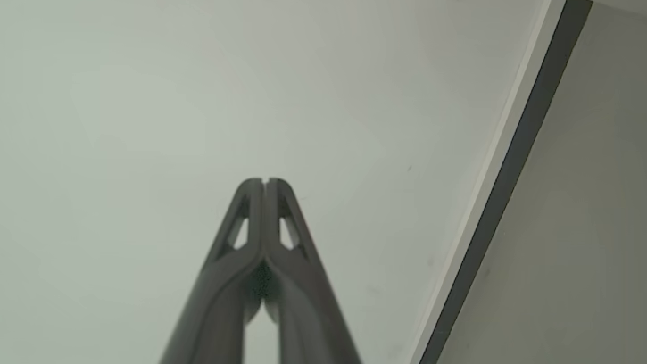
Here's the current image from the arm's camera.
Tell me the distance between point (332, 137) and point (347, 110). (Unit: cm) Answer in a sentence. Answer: The real-world distance between point (332, 137) and point (347, 110) is approximately 5.1 cm.
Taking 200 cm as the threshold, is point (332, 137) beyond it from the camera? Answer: nope
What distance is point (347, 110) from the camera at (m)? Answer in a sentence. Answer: The camera sees point (347, 110) at a depth of 0.679 m.
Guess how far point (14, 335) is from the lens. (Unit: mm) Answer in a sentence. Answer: The distance from the camera to point (14, 335) is 806 mm.
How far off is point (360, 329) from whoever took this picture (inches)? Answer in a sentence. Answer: The range from the camera to point (360, 329) is 37.3 in.
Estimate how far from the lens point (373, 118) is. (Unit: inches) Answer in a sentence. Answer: From the lens, point (373, 118) is about 27.3 in away.
